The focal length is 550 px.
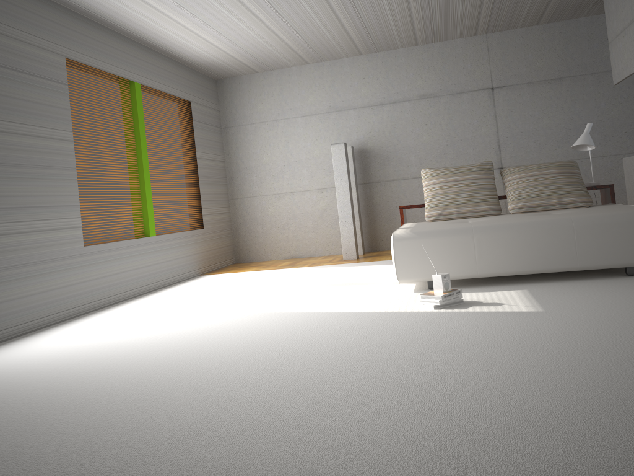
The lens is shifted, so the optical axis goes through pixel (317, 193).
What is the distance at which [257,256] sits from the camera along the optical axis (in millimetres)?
9192

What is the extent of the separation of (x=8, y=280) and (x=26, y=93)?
1.69m

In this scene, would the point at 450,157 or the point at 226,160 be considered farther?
the point at 226,160

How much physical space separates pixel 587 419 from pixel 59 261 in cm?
470

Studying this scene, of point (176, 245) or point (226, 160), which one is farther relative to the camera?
point (226, 160)

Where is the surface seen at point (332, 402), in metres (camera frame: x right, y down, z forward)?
(0.07, 0.87, 2.28)

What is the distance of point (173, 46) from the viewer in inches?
287

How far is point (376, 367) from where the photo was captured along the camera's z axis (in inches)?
106

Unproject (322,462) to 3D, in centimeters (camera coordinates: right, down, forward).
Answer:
(2, 86, 176)

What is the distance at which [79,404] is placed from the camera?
2618 millimetres

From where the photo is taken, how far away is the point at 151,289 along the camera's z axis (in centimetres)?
665

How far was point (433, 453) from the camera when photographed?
1.74 metres

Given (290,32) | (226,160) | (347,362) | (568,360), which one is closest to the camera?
(568,360)

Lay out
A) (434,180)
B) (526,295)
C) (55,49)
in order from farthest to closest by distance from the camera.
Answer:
(434,180) → (55,49) → (526,295)

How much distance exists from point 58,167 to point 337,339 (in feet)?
11.4

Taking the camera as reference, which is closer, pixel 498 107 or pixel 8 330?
pixel 8 330

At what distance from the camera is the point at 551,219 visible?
4434mm

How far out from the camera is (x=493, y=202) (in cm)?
575

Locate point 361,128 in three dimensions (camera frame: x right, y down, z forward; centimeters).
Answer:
(72, -105, 878)

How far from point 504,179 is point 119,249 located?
4315 mm

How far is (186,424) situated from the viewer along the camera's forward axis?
2208 millimetres

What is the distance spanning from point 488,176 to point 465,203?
1.46 ft

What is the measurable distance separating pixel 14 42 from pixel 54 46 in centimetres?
53
